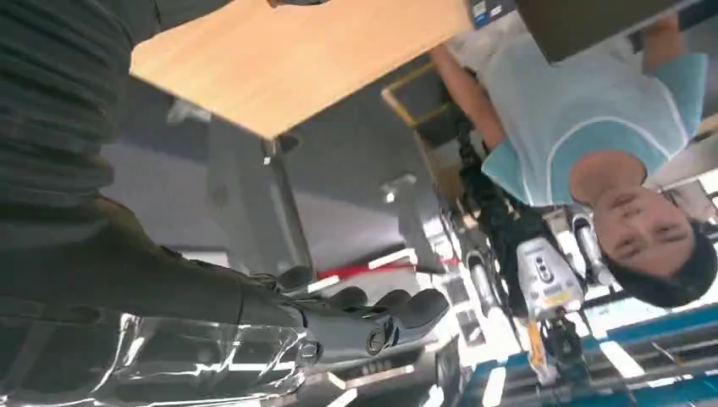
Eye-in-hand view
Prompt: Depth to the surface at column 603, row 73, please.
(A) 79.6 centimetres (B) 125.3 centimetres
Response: (A) 79.6 centimetres

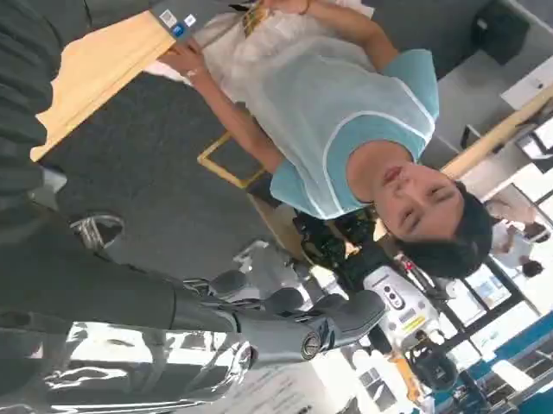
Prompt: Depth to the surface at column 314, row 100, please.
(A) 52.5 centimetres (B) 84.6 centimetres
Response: (B) 84.6 centimetres

